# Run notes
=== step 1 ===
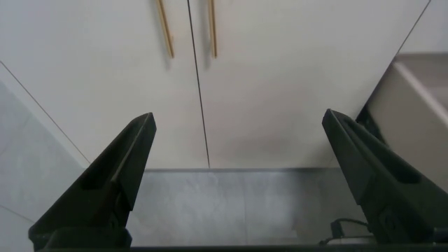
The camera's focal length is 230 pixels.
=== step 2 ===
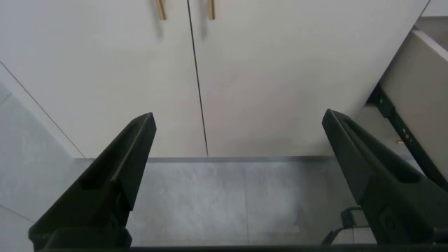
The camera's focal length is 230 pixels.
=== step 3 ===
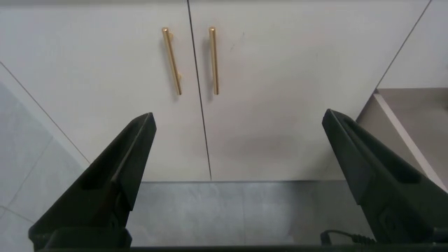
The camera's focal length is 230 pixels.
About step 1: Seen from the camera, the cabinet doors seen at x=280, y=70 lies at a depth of 470 mm.
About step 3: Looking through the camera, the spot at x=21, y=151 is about 544 mm away.
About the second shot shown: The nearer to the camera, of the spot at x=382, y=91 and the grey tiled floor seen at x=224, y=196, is the spot at x=382, y=91.
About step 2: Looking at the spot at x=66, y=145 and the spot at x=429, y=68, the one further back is the spot at x=66, y=145.
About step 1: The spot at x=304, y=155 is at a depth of 711 mm.
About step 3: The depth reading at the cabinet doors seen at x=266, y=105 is 542 mm.
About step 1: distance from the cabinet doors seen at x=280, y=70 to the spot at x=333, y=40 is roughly 108 mm
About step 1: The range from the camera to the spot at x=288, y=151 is 695 mm.
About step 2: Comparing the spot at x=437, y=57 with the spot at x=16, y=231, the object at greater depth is the spot at x=16, y=231.
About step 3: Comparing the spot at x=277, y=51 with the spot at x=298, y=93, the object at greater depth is the spot at x=298, y=93.
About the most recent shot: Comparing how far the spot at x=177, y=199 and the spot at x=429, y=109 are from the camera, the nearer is the spot at x=429, y=109.
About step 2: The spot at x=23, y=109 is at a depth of 544 mm.
